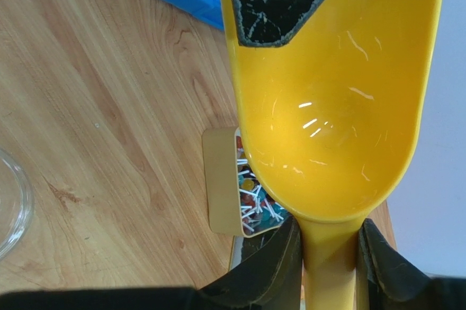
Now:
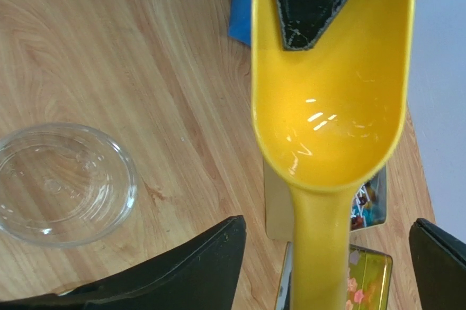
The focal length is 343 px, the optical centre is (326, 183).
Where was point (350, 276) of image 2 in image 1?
hidden
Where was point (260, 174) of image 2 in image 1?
[200, 161]
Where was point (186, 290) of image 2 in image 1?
on the gripper
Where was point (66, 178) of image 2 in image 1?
out of view
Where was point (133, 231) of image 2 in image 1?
[38, 244]
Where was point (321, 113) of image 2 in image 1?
moved
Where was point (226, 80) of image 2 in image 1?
[150, 49]
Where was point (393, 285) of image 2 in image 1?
hidden
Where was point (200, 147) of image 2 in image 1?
[122, 134]
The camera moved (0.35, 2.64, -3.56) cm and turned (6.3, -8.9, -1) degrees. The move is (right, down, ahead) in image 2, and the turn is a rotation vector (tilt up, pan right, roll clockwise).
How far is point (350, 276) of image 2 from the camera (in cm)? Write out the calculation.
Same point in image 1: hidden, so can't triangulate
Estimated depth ≈ 51.6 cm
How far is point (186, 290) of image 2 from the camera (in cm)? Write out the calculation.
Same point in image 1: it moves with the camera, so can't triangulate
Estimated depth ≈ 9.1 cm
